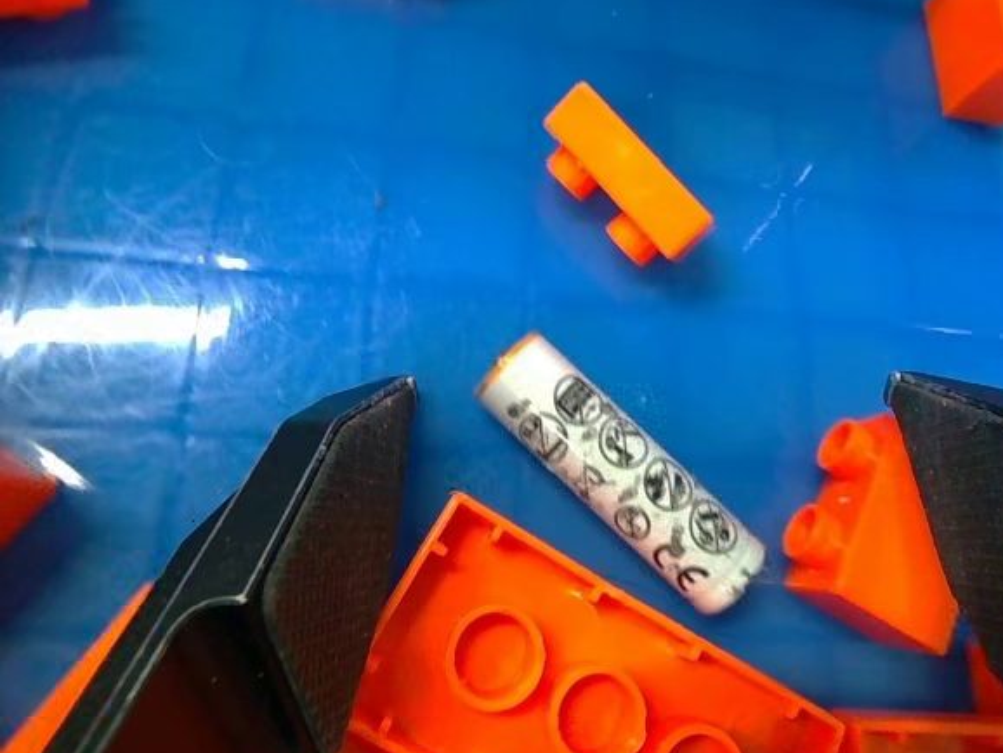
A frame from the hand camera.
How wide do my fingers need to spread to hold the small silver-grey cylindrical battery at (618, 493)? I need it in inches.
0.5 in
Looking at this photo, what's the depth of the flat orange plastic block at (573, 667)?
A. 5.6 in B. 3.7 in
B
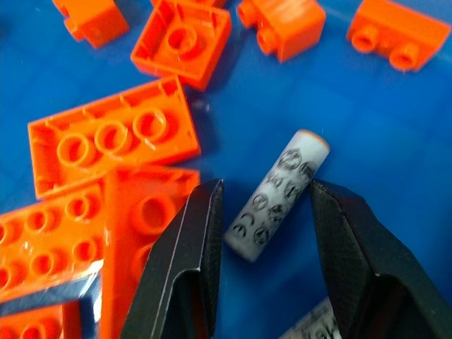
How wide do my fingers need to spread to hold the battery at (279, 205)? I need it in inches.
0.5 in
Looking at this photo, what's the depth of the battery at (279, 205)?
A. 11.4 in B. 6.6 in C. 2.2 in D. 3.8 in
D
